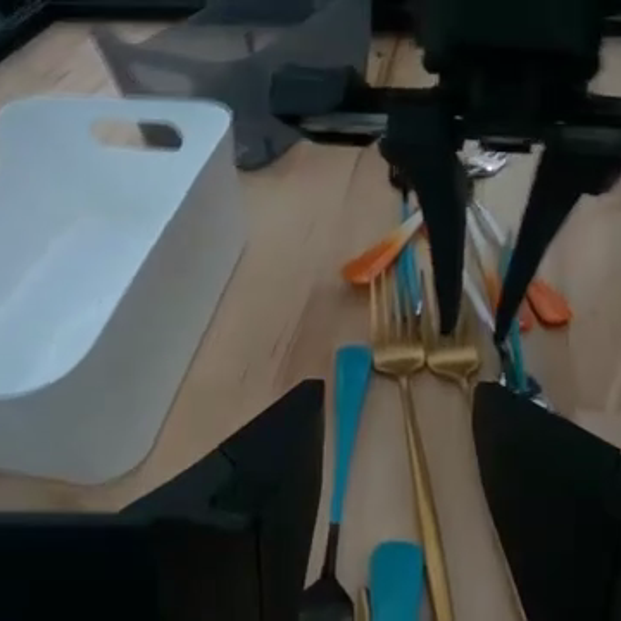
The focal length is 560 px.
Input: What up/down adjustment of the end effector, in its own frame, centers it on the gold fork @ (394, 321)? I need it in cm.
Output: down: 5.0 centimeters
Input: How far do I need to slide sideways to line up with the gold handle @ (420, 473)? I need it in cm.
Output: right: 1.6 centimeters
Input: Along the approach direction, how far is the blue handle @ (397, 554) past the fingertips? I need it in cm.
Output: approximately 7.5 centimeters
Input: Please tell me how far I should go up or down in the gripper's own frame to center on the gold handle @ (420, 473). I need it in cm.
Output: down: 9.0 centimeters
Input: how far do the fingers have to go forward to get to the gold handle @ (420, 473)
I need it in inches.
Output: approximately 4.2 inches
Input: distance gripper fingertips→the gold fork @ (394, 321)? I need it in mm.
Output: approximately 190 millimeters
